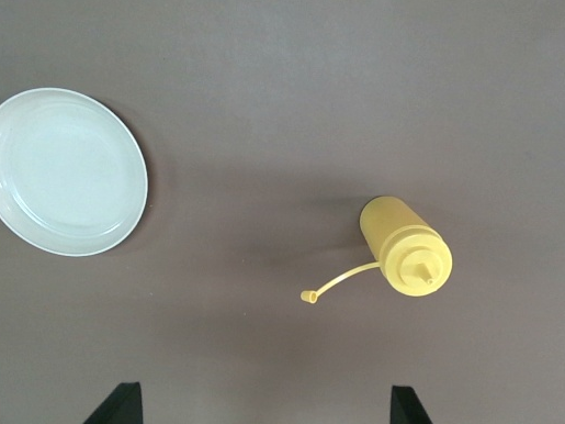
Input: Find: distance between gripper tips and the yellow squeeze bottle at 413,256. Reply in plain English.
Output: The Euclidean distance from the gripper fingertips to the yellow squeeze bottle at 413,256 is 0.246 metres.
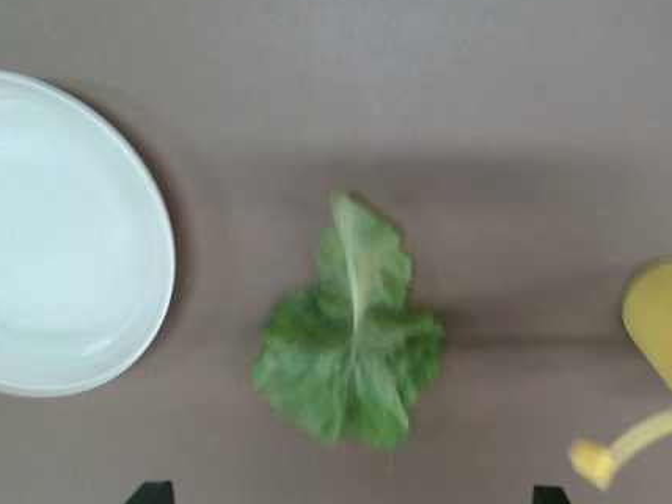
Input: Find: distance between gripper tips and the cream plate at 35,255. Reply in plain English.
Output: The Euclidean distance from the gripper fingertips to the cream plate at 35,255 is 0.321 metres.
